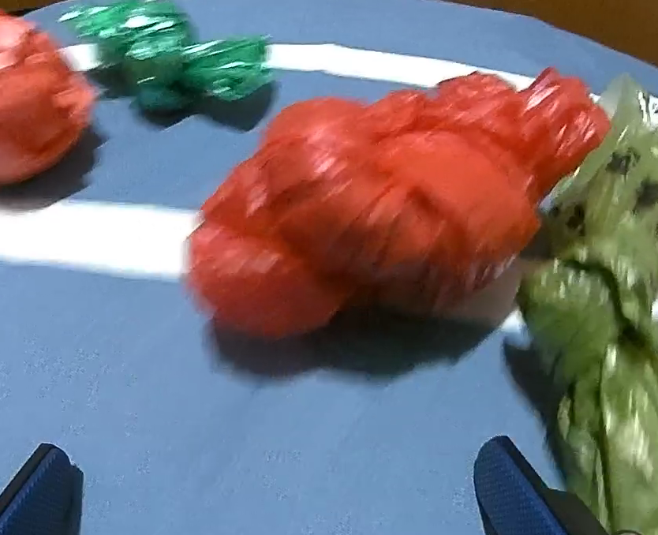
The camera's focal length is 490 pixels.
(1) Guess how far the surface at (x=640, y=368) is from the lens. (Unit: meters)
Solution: 0.091 m.
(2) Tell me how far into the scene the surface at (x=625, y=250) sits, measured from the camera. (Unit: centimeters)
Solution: 9.9 cm.
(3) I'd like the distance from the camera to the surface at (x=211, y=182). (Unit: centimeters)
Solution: 16.2 cm.
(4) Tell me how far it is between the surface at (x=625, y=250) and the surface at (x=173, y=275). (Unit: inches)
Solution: 4.8 in.
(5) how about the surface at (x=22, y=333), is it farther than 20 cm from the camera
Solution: No.
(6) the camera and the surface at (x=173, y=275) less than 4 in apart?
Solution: No.
